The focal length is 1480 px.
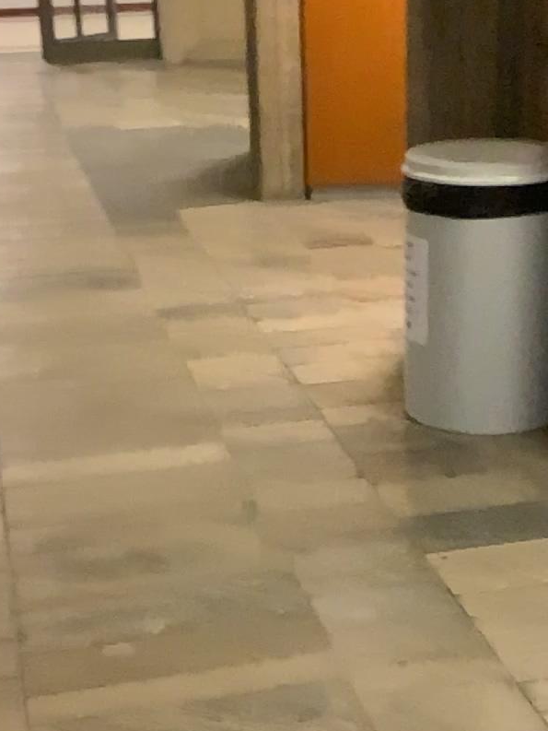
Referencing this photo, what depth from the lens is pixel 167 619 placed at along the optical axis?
3.06m

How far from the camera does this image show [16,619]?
3.07m

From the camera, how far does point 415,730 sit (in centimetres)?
263

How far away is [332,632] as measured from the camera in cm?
298

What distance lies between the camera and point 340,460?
3.82 meters

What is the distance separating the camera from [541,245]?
152 inches

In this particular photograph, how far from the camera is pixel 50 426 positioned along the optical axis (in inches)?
161

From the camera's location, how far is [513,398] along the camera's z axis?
394cm

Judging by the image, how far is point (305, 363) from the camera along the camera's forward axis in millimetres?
4507
